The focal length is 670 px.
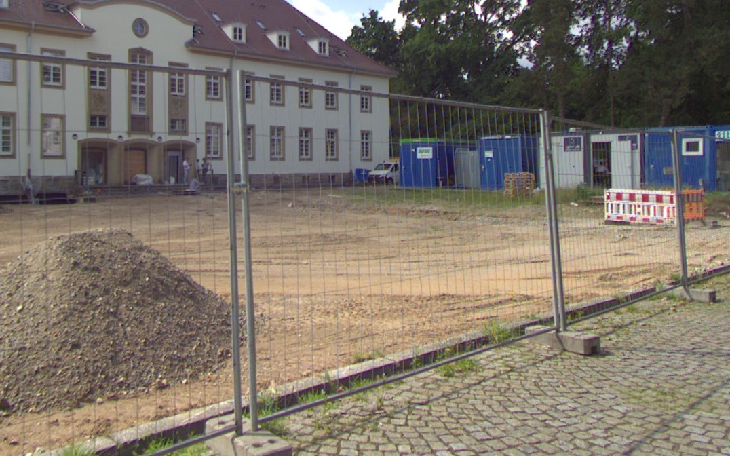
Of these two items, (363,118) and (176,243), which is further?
(363,118)

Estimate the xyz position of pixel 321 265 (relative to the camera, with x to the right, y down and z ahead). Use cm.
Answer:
(-90, 73, 1377)

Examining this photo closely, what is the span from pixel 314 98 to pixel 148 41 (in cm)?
1531

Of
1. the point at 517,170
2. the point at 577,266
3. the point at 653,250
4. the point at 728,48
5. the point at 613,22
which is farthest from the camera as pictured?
the point at 613,22

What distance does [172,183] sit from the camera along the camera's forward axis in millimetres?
41616

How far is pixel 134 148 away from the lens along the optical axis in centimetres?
4150

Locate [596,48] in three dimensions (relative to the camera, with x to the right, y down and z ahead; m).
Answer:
(18.02, -13.76, 55.87)

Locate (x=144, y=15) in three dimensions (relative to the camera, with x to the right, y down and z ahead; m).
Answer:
(-14.00, -12.99, 40.57)

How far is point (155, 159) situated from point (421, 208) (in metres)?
20.5

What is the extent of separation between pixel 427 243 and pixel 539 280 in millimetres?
5631

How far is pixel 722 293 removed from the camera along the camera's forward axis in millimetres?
9163

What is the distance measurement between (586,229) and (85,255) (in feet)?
59.9

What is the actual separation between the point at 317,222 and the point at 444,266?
10.1 m

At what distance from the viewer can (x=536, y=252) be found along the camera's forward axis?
1609 centimetres

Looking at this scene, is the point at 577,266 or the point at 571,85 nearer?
the point at 577,266

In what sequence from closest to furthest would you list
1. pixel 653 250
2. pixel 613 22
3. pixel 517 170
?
pixel 653 250 < pixel 517 170 < pixel 613 22

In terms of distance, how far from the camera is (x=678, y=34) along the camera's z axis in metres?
49.9

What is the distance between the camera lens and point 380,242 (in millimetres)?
18248

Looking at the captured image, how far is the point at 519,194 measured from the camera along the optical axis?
3112 centimetres

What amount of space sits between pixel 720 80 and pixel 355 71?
25.3 metres

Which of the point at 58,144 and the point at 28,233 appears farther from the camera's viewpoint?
the point at 58,144

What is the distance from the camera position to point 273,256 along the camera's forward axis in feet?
49.5

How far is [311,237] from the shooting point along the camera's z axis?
19106mm
